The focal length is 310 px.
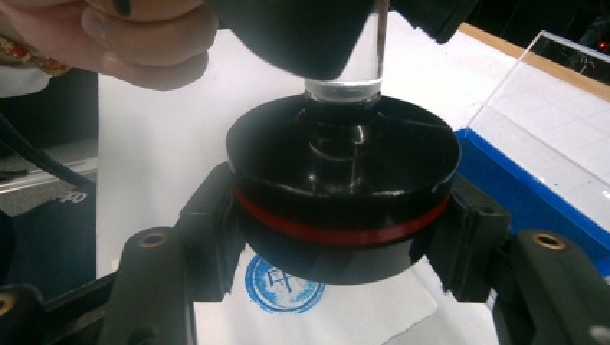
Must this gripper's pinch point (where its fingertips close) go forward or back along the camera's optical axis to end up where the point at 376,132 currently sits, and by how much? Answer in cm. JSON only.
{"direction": "back", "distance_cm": 3.4}

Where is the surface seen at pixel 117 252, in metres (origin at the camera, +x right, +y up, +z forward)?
(-0.109, -0.047, 0.180)

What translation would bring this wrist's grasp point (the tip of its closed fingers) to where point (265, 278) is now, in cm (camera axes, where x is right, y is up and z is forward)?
(-3.0, -5.2, 6.0)

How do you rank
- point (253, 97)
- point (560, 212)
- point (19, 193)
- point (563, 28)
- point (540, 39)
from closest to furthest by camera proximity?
point (560, 212) < point (540, 39) < point (253, 97) < point (19, 193) < point (563, 28)

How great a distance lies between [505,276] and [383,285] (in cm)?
11.2

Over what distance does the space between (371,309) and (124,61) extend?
6.41 inches

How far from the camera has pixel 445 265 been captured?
3.22 inches

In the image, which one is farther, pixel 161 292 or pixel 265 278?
pixel 265 278

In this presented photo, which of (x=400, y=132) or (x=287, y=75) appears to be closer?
(x=400, y=132)

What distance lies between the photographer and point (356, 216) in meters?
0.065

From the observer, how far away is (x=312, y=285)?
6.72 inches

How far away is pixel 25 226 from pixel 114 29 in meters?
0.237

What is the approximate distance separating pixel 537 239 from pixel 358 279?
40 millimetres

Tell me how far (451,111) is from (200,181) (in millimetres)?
245

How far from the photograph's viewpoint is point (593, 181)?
244mm

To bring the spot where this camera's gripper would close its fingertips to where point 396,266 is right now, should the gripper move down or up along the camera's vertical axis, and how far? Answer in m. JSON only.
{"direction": "down", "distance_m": 0.017}

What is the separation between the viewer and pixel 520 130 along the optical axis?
0.293m

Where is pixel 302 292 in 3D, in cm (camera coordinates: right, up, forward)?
(-0.1, -6.5, 16.7)

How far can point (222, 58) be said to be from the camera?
37.0cm

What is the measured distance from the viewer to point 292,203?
0.067 metres

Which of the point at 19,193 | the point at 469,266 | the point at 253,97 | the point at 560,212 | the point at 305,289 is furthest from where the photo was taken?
the point at 19,193

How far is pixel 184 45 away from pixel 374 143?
0.087m

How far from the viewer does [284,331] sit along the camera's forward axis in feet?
0.500

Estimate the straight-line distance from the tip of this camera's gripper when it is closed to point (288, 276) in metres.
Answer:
0.082

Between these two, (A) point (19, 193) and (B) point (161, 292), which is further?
(A) point (19, 193)

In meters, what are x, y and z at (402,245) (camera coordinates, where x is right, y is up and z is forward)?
(0.023, -0.017, 0.072)

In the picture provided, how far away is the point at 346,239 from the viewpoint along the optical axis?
0.068 meters
